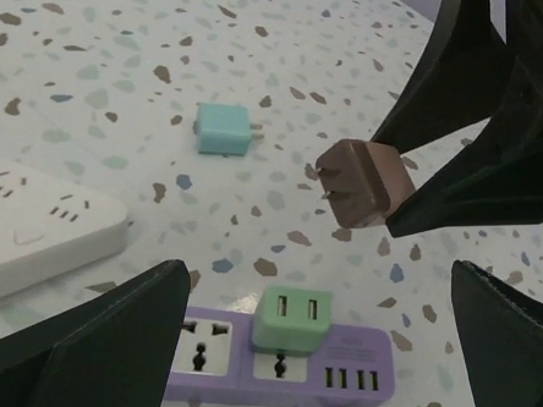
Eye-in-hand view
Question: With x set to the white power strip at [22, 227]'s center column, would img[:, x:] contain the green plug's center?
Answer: yes

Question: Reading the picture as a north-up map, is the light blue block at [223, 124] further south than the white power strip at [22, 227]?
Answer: no

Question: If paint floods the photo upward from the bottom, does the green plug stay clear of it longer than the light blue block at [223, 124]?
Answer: no

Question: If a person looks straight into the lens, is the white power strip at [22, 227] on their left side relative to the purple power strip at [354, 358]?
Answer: no

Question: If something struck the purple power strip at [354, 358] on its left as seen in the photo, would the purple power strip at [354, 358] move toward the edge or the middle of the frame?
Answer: the edge

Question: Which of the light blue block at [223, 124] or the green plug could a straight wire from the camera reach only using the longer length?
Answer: the light blue block

